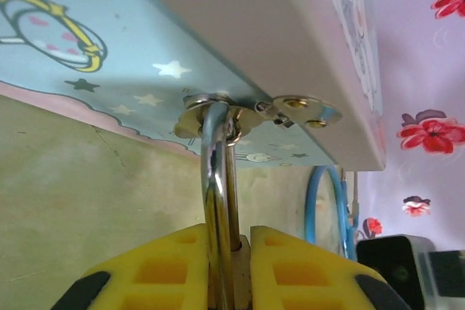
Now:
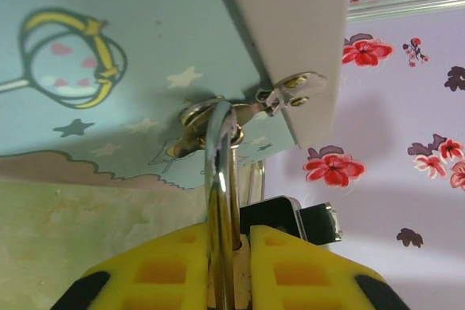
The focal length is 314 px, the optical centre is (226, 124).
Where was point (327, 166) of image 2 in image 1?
[426, 132]
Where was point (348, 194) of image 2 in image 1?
[453, 162]
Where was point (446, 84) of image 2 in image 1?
out of view
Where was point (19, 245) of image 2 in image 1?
[180, 183]
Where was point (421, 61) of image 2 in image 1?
out of view
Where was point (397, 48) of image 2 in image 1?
out of view
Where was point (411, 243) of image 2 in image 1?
out of view
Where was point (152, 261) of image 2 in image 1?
on the gripper
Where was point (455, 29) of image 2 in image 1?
out of view
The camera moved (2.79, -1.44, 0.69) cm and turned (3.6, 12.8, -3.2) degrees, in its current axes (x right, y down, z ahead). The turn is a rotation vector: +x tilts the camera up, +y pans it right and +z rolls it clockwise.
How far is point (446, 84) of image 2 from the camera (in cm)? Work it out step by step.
Same point in image 1: out of view, so can't triangulate
Depth by eye: about 63.7 cm
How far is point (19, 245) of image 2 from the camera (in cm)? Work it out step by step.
Same point in image 1: (180, 183)
Lens distortion: small
Corrected for the turn = (180, 183) rotated by (-3.6, -12.8, 3.2) degrees = (99, 203)
Disparity in x = 99 - 19 = 80 px
Pixels from centre = 99 - 226 = -127 px
Depth = (focal length * move right - pixels from centre * move ahead) / disparity = (314 * 2.79 - (-127) * 0.69) / 80 = (876.06 - (-87.63)) / 80 = 963.69 / 80 = 12.0 cm
